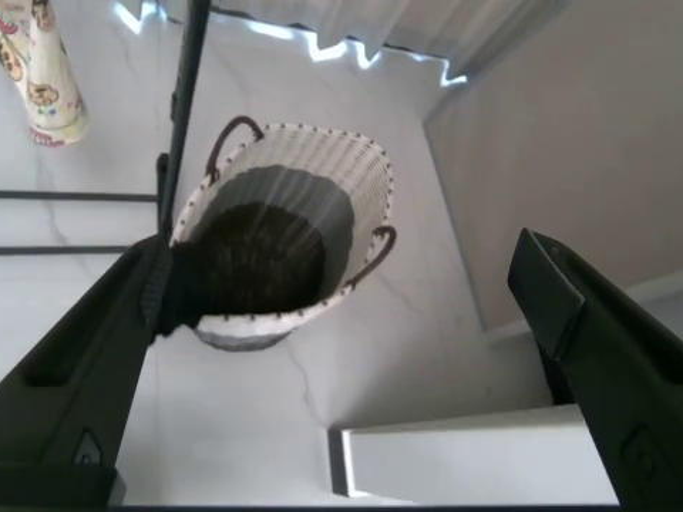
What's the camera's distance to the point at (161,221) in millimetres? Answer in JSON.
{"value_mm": 1113}
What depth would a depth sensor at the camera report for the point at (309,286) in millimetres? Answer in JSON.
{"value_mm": 1162}
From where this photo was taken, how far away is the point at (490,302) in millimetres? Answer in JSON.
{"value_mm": 1438}
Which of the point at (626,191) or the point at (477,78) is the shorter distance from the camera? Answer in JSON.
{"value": "point at (626,191)"}
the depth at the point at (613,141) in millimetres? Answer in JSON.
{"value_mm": 1151}
